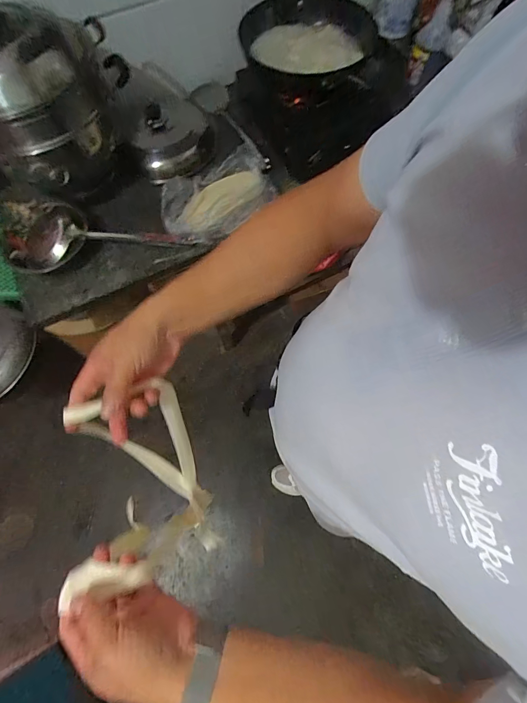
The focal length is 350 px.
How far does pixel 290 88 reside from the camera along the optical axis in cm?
81.5

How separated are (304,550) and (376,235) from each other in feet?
4.558

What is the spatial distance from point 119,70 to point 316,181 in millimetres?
671

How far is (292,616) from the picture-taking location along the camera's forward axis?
1.247m

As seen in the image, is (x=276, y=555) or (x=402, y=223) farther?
(x=276, y=555)

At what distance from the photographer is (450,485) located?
19.7 cm

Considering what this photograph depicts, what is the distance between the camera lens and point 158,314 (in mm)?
365

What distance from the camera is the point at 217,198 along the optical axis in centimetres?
83.3

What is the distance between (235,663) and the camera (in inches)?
11.02

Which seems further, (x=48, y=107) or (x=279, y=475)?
(x=279, y=475)

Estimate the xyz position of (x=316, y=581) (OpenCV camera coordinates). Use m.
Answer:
(0.201, 0.865, 1.321)

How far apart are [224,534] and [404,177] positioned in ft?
4.319

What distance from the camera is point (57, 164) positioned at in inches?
29.53

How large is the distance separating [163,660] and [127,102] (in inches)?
41.70

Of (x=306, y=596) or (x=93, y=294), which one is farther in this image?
(x=306, y=596)

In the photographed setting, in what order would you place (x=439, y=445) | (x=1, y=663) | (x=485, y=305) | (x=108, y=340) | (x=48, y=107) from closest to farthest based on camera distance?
(x=485, y=305) < (x=439, y=445) < (x=108, y=340) < (x=48, y=107) < (x=1, y=663)

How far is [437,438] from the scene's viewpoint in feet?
0.676

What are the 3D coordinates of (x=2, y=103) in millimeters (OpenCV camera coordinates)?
(-482, -458, 649)

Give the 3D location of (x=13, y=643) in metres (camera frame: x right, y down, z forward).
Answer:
(-0.804, 0.942, 1.130)

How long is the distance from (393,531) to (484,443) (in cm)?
12.5

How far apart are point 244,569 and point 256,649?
113.3 cm

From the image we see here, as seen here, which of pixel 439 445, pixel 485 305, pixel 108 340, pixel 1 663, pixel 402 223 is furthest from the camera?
pixel 1 663

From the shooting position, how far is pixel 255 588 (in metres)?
1.261
